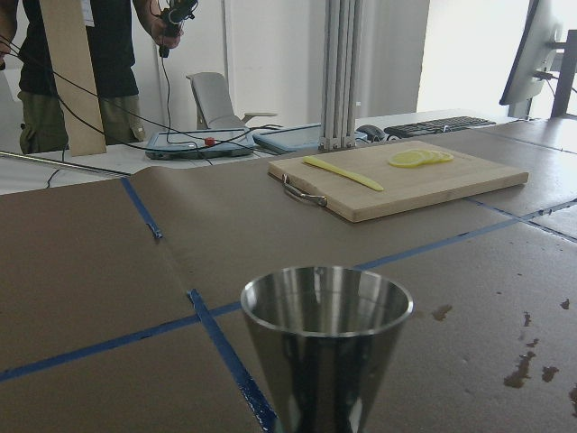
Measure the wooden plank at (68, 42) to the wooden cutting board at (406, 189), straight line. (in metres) 0.965 m
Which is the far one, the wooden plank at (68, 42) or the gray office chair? the gray office chair
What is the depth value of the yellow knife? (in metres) 0.660 m
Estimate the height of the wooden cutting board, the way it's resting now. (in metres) 0.019 m
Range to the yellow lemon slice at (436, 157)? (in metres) 0.682 m
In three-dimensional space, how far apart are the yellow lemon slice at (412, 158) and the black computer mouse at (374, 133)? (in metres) 0.690 m
